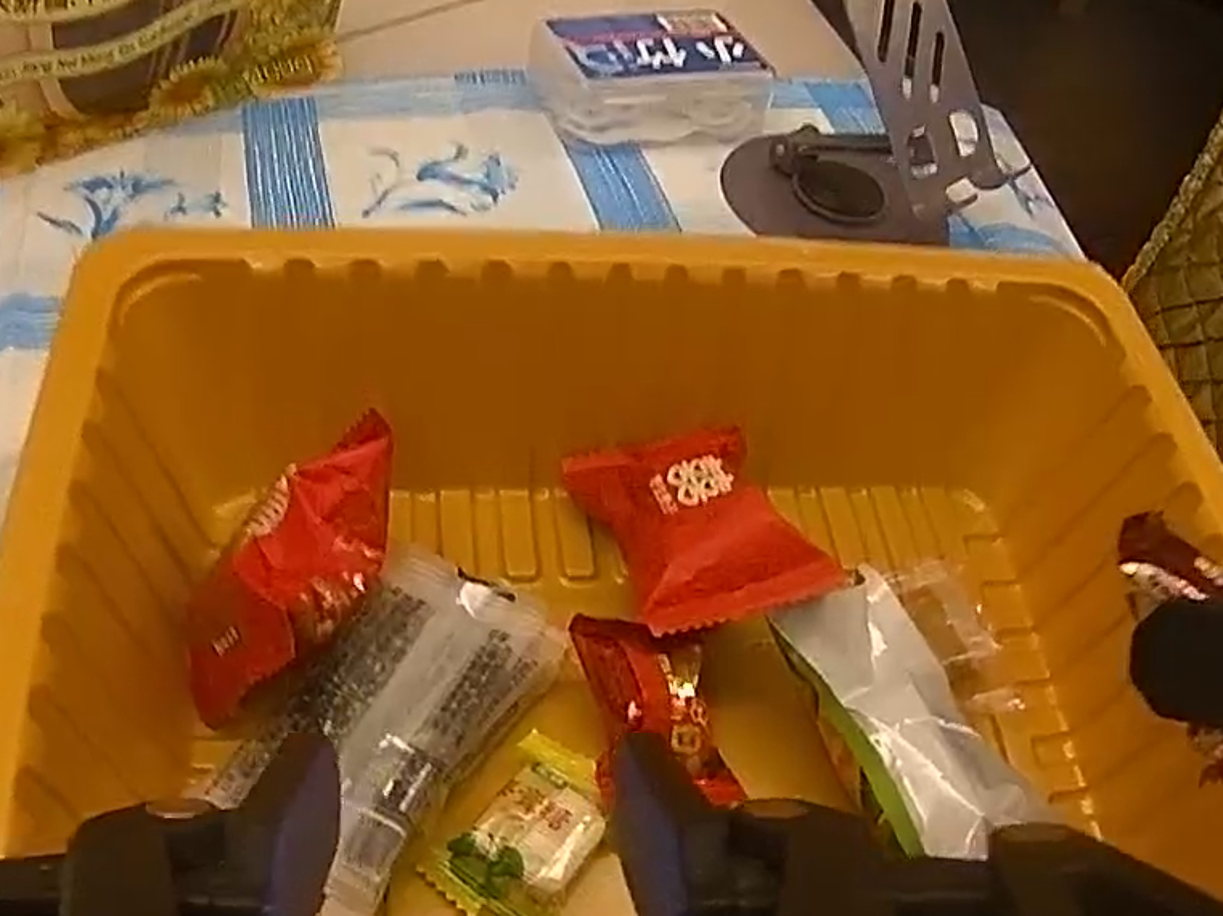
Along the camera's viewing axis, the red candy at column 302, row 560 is 25.5 centimetres out.
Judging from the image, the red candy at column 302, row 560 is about 6.9 centimetres long.
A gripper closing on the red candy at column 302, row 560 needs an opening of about 3.0 centimetres.
